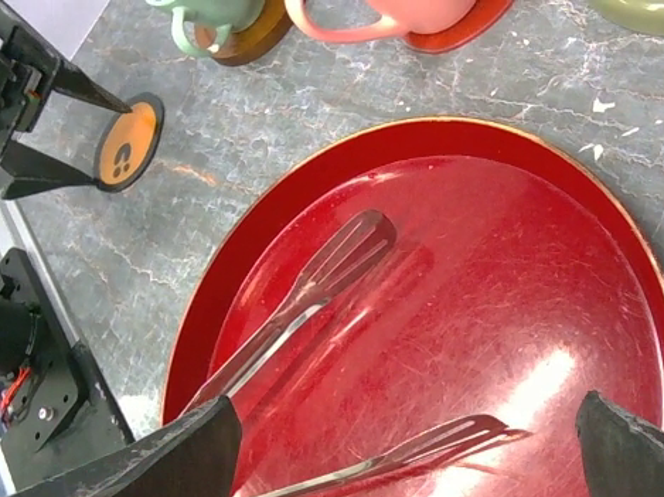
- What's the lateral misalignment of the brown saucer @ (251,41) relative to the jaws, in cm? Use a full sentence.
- The left-right offset of the brown saucer @ (251,41) with respect to the end effector is 11.6 centimeters left.
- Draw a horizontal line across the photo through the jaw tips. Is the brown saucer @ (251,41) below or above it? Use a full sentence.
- In the photo, the brown saucer @ (251,41) is above the jaw tips.
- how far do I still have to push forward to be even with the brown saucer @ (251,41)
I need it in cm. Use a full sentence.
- The brown saucer @ (251,41) lies ahead of the gripper tips, along the gripper axis, by 36.7 centimeters.
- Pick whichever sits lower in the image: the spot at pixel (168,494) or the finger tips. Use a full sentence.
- In the image, the spot at pixel (168,494) appears lower than the finger tips.
